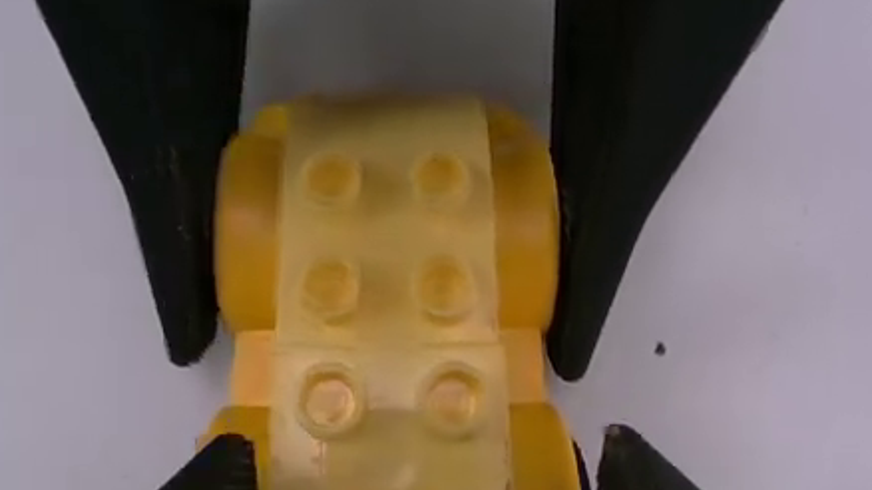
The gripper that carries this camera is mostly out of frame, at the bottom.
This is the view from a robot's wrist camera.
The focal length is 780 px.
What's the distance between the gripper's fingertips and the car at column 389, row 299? It measures 25 mm.
